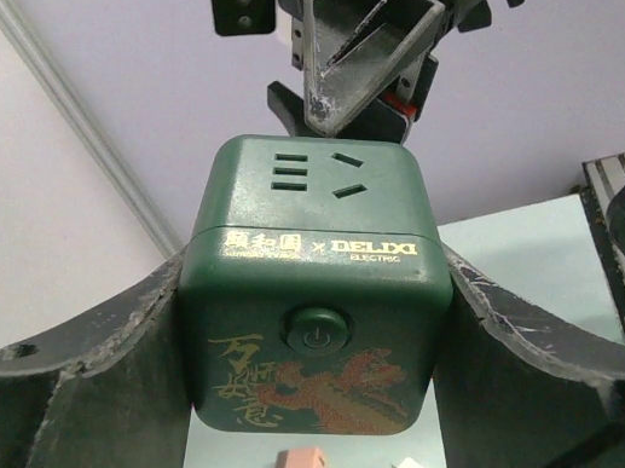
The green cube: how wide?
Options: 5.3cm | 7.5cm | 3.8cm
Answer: 5.3cm
